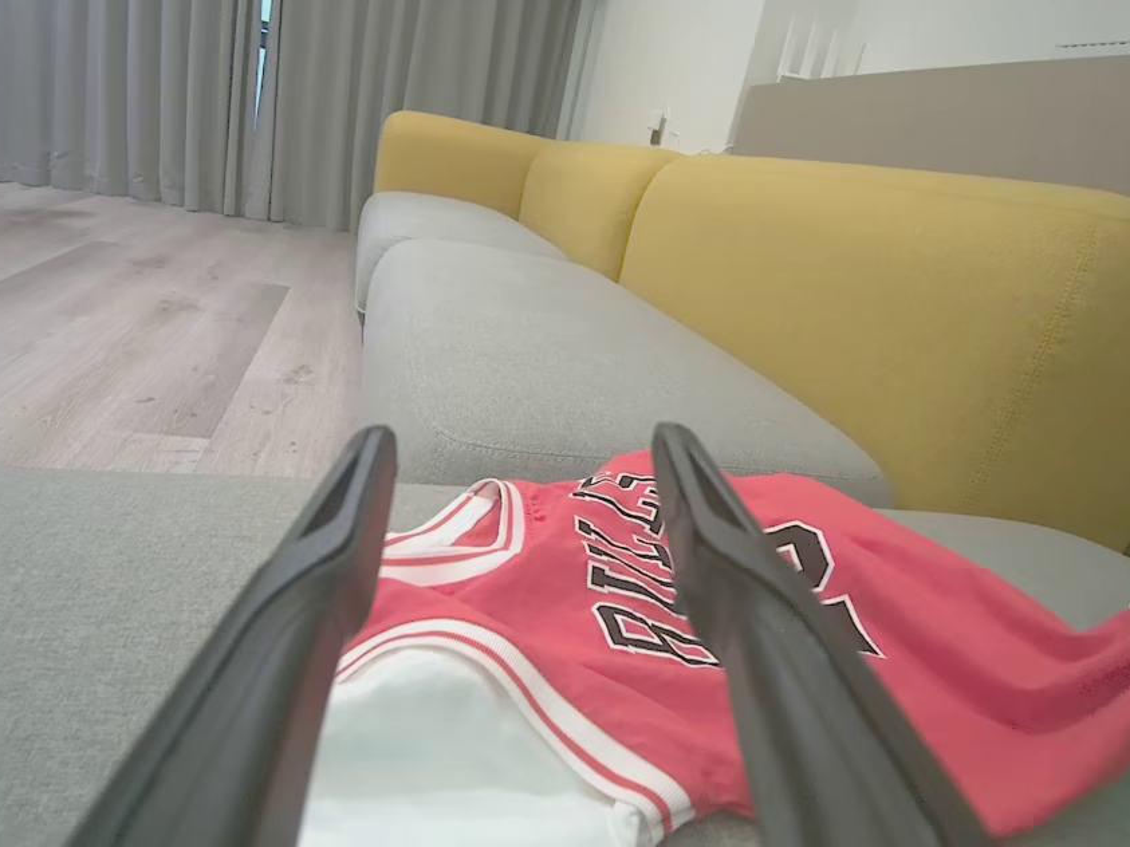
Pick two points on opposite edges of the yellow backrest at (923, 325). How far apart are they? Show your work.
Real size ≈ 40.3 cm
Opposite edges: (892, 484), (953, 176)
Apparent size = √((953 − 892)² + (484 − 176)²) = 314 px
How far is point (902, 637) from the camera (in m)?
0.325
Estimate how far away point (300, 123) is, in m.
3.219
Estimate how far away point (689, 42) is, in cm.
210.7
